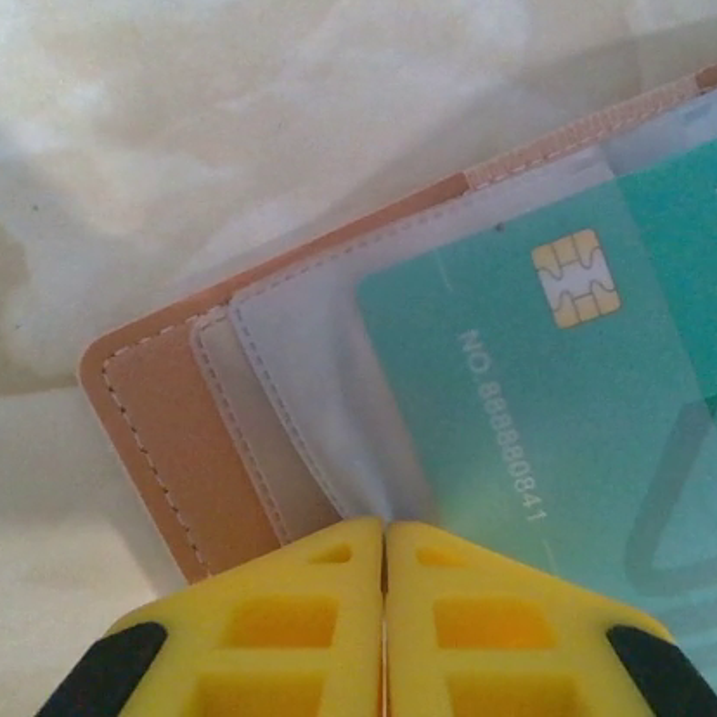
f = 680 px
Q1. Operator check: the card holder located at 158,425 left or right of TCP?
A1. Left

